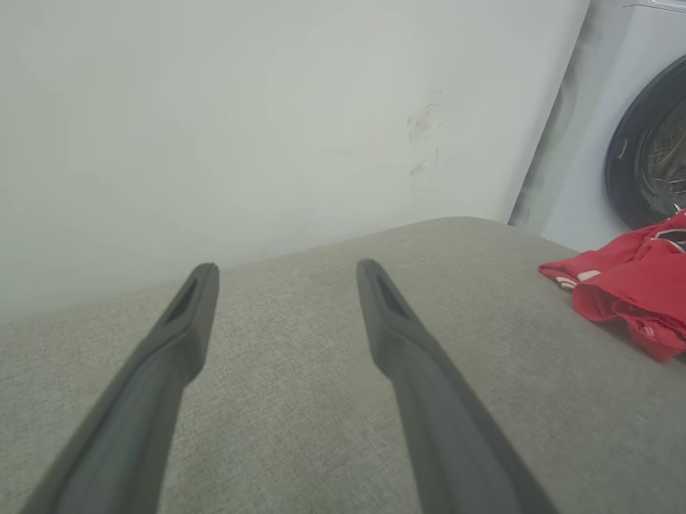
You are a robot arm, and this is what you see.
Check whether the distance from the camera to the spot at (241, 220) exceeds 100 centimeters. Reply YES or NO. NO
I want to know how far the spot at (79, 443) is from the camera. 5.2 centimeters
Find the distance between the spot at (83, 52) and the camera. 30.8 centimeters
Depth reading at the spot at (38, 303)? 37.5 centimeters
Which is the more distant of the spot at (461, 273) and the spot at (383, 405)? The spot at (461, 273)
From this vantage point, how far off is the spot at (420, 123)? 67.8 centimeters
